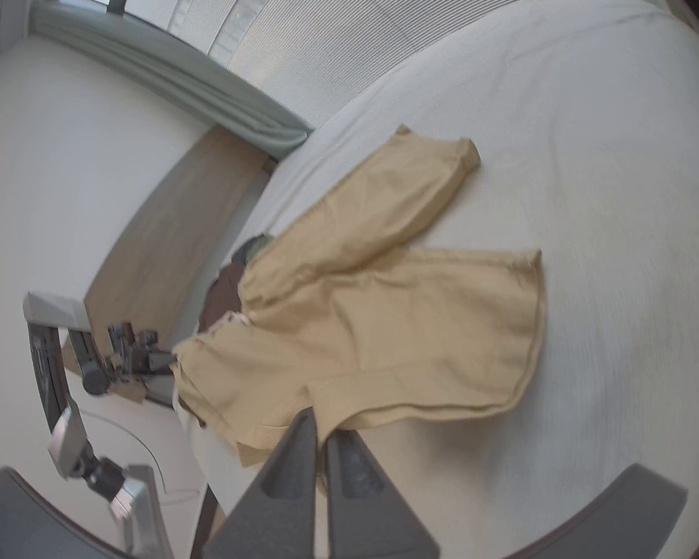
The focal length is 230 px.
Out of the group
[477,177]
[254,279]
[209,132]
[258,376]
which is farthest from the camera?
[209,132]

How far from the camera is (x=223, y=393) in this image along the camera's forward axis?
0.780ft

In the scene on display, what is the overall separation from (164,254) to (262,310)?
0.83 m

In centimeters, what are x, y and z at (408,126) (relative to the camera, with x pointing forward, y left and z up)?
(38.8, -11.7, 28.8)

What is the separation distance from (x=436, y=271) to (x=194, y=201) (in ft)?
3.85

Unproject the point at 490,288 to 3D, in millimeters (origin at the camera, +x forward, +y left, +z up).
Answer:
(154, -102, -6)

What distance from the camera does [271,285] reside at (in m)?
0.33

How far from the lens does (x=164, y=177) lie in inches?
33.19

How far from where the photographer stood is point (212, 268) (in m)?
0.95

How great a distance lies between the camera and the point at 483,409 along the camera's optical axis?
11.0 cm

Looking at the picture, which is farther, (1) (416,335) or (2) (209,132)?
(2) (209,132)

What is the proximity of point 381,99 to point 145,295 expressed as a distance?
1.13 m

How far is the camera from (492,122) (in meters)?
0.24

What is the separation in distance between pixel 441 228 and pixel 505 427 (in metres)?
0.18

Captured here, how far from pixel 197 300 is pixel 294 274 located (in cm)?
83.4

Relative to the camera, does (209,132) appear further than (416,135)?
Yes

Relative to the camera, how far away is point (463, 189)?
223mm

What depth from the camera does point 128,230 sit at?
699 millimetres

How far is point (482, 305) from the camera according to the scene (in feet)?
0.51

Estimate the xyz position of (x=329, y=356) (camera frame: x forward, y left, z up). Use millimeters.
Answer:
(221, 19, -77)

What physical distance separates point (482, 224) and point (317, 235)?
0.26 m

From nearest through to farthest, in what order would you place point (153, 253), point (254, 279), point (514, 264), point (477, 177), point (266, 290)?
point (514, 264)
point (477, 177)
point (266, 290)
point (254, 279)
point (153, 253)
